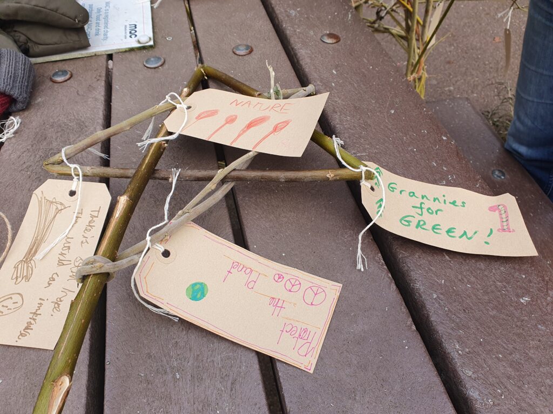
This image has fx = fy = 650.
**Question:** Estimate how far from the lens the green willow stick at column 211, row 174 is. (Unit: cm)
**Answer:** The green willow stick at column 211, row 174 appears at a camera distance of 45.1 centimeters.

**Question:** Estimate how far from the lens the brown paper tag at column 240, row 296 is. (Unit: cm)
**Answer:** The brown paper tag at column 240, row 296 appears at a camera distance of 40.3 centimeters.

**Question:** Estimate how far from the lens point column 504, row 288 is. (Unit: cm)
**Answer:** Point column 504, row 288 appears at a camera distance of 40.7 centimeters.

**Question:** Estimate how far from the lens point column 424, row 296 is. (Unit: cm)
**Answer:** Point column 424, row 296 appears at a camera distance of 40.3 centimeters.

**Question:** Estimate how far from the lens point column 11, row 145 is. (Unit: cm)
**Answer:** Point column 11, row 145 appears at a camera distance of 51.2 centimeters.

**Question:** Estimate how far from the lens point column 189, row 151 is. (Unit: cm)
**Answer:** Point column 189, row 151 appears at a camera distance of 49.7 centimeters.

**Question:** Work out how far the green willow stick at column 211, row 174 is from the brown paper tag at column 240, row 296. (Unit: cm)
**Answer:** In the real scene, the green willow stick at column 211, row 174 and the brown paper tag at column 240, row 296 are separated by 9.5 centimeters, point to point.

